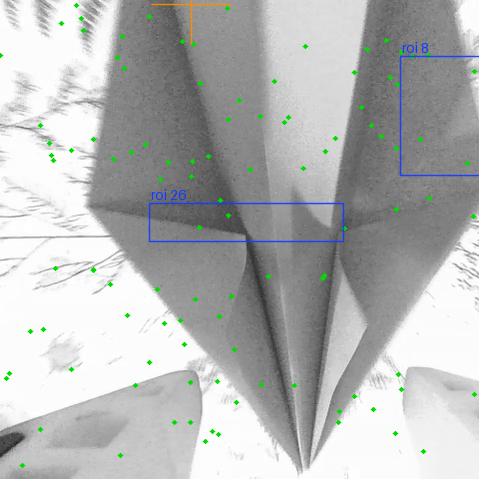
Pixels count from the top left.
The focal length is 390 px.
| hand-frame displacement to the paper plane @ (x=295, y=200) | Left 0.2 cm, up 3.2 cm and forward 4.3 cm |
